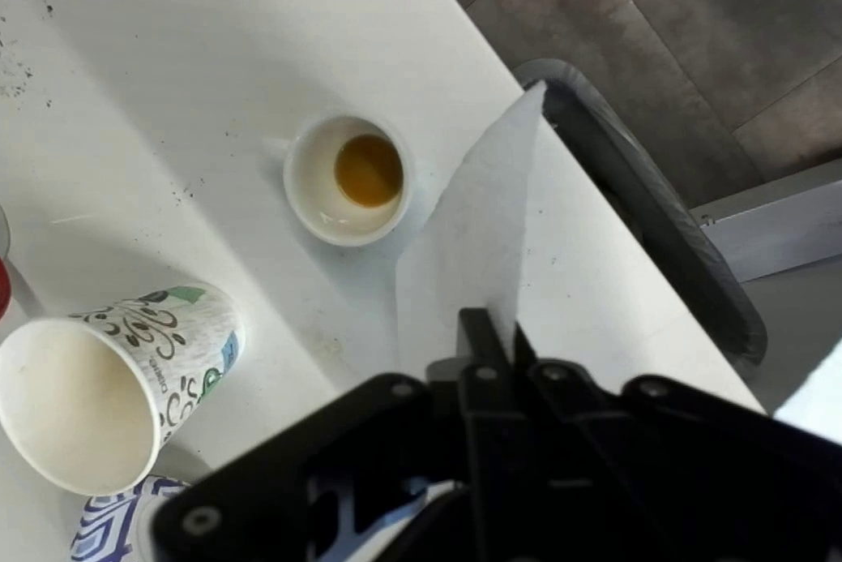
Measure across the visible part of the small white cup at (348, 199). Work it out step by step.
True span ≈ 6.2 cm
Edge pixels: (348, 113), (348, 246)
Span in pixels = 246 - 113 = 133 px
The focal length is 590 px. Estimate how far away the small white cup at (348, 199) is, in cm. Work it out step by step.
Depth = focal length * true span / span in pixels = 590 * 6.2 / 133 = 27.5 cm
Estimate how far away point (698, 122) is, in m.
1.033
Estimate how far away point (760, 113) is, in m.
1.004
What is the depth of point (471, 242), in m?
0.182
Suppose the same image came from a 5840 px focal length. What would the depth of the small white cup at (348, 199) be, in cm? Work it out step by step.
Depth = focal length * true span / span in pixels = 5840 * 6.2 / 133 = 272.2 cm
